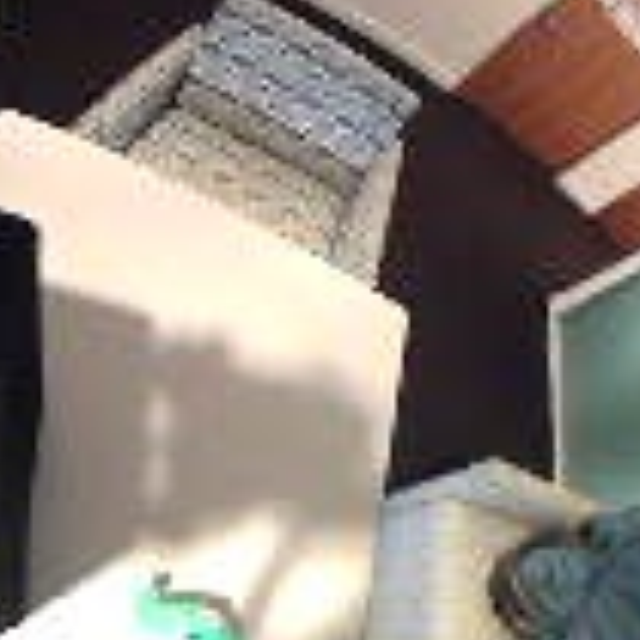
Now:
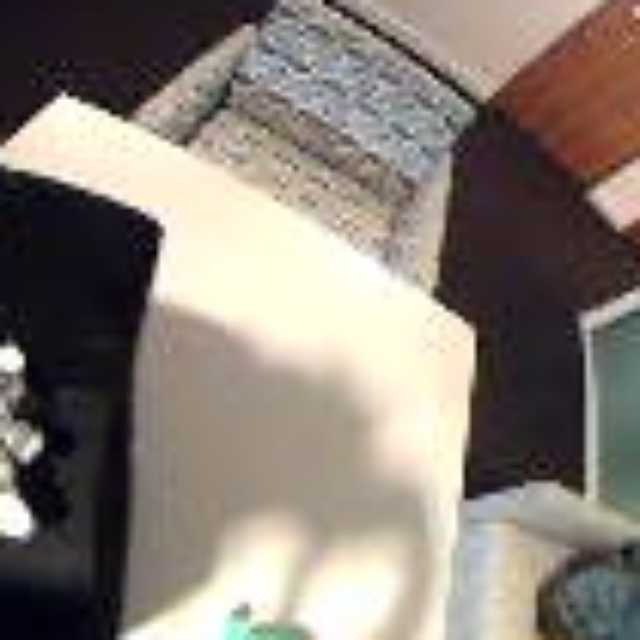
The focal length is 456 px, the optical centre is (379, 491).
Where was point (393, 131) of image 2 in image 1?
[339, 123]
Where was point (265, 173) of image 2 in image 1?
[207, 170]
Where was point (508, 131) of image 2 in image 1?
[471, 120]
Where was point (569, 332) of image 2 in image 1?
[535, 316]
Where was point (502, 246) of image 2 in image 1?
[465, 234]
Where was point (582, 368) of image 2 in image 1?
[547, 351]
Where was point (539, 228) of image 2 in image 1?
[502, 215]
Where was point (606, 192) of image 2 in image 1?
[574, 177]
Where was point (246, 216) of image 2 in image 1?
[177, 213]
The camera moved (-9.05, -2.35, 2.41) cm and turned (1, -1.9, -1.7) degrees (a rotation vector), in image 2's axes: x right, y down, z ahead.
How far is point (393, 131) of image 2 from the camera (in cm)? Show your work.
In image 1: (339, 123)
Lens distortion: too large to triangulate
Depth: about 108.9 cm
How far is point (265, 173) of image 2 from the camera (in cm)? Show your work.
In image 1: (207, 170)
Lens distortion: too large to triangulate
Depth: about 103.8 cm
